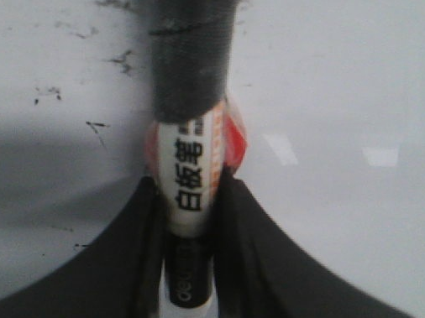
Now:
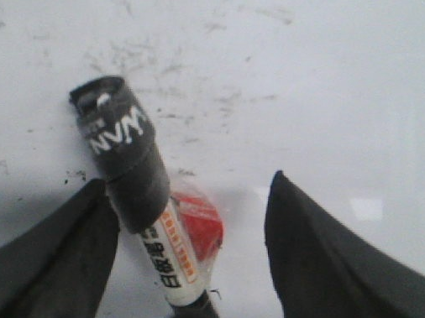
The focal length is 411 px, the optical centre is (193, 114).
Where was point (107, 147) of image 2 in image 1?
moved
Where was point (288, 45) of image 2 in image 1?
out of view
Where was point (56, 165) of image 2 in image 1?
[23, 81]
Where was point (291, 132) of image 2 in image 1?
[329, 32]
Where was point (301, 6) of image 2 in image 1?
out of view
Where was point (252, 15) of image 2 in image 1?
out of view
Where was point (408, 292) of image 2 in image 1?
on the gripper
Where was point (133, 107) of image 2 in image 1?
moved
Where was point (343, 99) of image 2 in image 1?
out of view
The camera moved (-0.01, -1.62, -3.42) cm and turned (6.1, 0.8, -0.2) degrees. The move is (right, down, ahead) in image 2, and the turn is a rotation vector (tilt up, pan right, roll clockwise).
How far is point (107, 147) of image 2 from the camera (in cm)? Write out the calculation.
Match in image 1: it moved, so can't triangulate
Depth ~ 11.9 cm
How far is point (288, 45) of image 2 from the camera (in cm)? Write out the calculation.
Match in image 1: out of view, so can't triangulate
Depth ~ 13.3 cm
